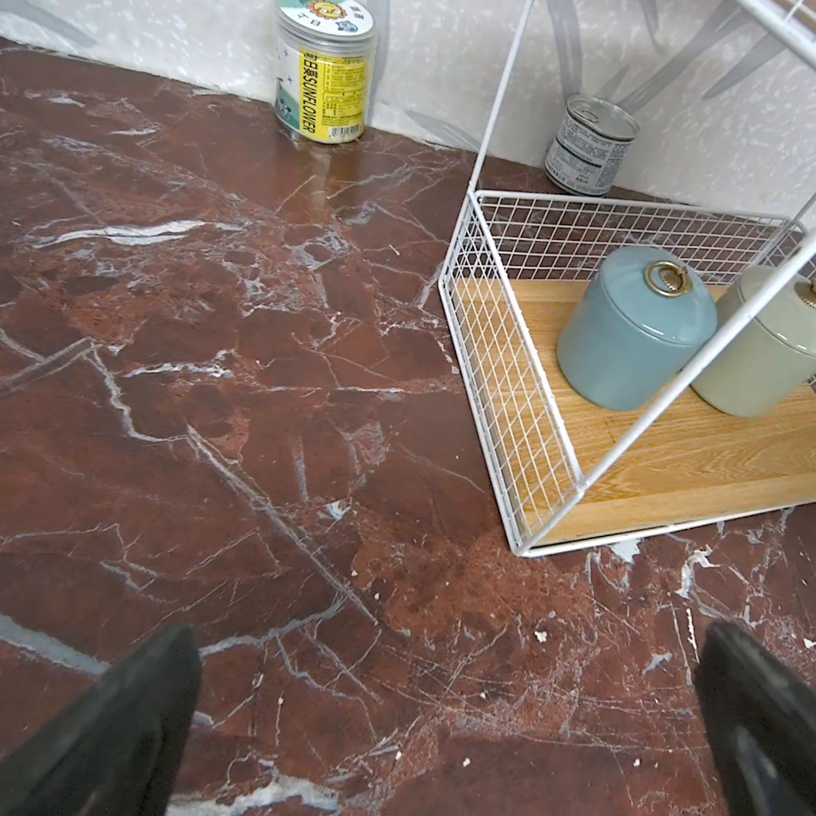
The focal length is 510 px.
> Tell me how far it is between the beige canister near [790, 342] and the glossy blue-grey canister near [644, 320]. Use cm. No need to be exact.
10 centimetres.
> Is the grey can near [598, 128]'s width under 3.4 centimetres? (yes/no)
No.
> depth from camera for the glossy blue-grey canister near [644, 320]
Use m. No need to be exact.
0.29 metres.
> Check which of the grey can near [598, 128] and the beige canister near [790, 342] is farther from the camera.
The grey can.
